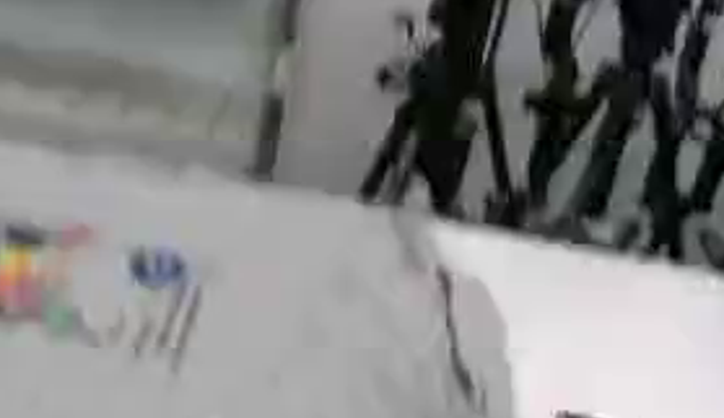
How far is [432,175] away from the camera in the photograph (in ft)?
3.66

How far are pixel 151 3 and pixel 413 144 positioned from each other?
53.2 cm

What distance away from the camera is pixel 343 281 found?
550mm

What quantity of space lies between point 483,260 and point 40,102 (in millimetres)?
704

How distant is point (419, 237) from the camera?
0.66 m

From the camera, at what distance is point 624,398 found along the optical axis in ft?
1.53

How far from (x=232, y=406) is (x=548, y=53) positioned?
0.92 metres

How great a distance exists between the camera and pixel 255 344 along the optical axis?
17.48 inches

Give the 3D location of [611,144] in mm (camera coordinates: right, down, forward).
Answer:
(361, -92, 1247)

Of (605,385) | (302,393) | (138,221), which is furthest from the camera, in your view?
(138,221)

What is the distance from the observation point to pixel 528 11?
1.62 metres

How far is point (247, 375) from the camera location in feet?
1.35

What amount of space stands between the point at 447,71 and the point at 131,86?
1.544ft

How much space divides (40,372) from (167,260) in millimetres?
153

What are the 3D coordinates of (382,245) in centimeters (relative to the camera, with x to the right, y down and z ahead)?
(1.5, 2.7, 63.0)

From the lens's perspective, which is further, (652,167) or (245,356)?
(652,167)

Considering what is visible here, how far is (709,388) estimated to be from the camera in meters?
0.50

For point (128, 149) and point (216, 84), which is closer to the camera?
point (128, 149)

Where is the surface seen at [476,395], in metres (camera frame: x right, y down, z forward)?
(0.059, 0.096, 0.436)

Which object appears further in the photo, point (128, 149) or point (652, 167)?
point (652, 167)

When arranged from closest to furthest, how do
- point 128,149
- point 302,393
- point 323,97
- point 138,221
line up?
point 302,393
point 138,221
point 128,149
point 323,97

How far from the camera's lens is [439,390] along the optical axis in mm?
434

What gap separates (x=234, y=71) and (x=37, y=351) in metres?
1.07
